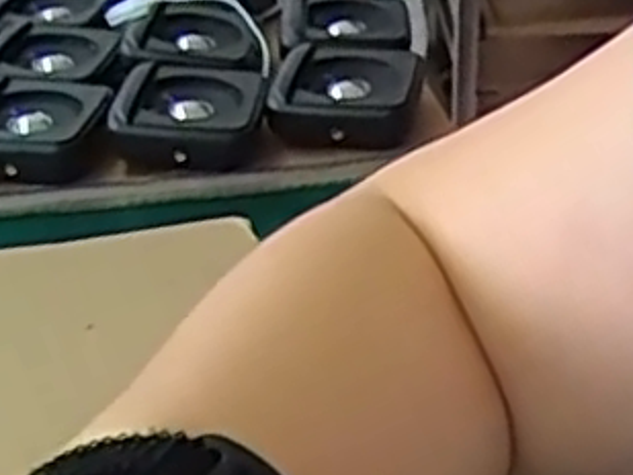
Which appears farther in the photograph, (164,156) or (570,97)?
(164,156)

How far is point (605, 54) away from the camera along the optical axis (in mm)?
325

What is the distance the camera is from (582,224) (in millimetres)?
305

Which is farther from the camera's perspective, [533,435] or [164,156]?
[164,156]

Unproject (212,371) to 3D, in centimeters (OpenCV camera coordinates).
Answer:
(-2.4, 3.1, 28.5)

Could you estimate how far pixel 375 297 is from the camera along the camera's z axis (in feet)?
1.00

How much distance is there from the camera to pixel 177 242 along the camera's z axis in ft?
1.65

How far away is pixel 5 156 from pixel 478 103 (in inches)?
45.82

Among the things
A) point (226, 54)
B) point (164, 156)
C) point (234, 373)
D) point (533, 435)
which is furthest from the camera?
point (226, 54)

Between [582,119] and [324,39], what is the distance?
30.1 cm

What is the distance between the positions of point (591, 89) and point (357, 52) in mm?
288

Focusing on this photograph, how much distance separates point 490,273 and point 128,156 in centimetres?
27.2

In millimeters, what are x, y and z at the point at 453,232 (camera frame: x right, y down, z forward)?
(34, -1, 318)

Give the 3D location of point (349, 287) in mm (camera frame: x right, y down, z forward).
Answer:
(8, 12, 305)

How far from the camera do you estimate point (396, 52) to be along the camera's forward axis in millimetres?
599

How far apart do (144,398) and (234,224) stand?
220 mm

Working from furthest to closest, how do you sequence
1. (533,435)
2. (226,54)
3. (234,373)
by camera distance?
1. (226,54)
2. (533,435)
3. (234,373)

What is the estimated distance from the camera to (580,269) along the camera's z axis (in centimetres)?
30.3

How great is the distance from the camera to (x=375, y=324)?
0.991 ft

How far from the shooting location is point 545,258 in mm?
306

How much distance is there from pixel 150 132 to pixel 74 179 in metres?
0.04

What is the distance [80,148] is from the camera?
53.9cm
